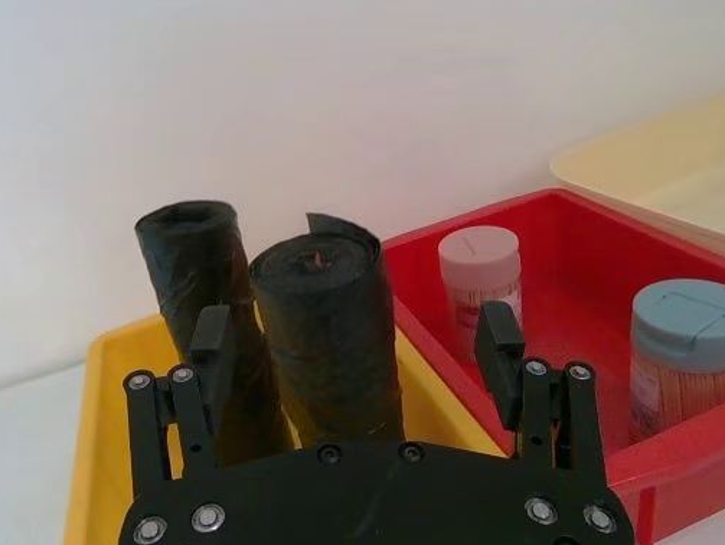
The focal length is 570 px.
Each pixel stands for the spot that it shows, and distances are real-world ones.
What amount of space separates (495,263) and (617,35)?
0.309 meters

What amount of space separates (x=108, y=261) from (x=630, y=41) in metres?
0.497

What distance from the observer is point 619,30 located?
522 mm

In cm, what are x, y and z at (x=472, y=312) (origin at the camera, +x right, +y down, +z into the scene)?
(7.0, 2.5, 36.8)

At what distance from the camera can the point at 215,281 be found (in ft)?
0.898

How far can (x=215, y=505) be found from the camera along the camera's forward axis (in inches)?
4.18

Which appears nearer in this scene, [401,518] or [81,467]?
[401,518]

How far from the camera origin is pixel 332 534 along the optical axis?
101 millimetres

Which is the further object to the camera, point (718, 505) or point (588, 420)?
point (718, 505)

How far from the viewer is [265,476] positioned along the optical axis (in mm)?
112

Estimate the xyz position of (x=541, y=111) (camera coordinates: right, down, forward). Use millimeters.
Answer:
(165, -149, 531)

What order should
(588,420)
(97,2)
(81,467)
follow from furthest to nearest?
(97,2) → (81,467) → (588,420)

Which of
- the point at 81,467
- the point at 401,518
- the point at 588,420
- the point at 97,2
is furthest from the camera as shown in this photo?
the point at 97,2

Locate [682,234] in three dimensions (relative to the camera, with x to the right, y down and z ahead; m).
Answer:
(0.203, -0.024, 0.366)

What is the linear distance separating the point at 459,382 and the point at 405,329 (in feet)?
0.184

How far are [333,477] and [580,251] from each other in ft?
1.250

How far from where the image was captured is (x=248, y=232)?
452 mm

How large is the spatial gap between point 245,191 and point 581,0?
0.335m

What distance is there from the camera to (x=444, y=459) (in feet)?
0.382

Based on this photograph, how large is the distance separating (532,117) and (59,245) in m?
0.416

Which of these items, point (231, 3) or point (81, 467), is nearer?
point (81, 467)

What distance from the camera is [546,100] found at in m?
0.528

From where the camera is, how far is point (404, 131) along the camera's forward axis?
478mm
